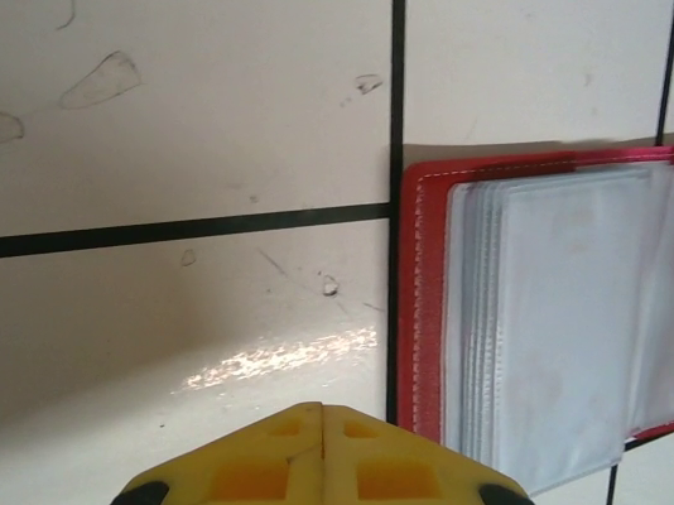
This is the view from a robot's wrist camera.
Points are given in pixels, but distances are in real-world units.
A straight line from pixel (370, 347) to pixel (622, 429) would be 9.5cm long.
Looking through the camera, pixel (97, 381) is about 10.2cm away.
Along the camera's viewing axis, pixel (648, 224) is 15.2cm out.
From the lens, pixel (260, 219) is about 11.0cm away.
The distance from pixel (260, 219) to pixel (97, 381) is 4.9cm.
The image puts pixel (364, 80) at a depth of 11.4cm.
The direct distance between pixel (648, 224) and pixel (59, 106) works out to 15.8cm.
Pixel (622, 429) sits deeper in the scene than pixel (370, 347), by 3.3cm.
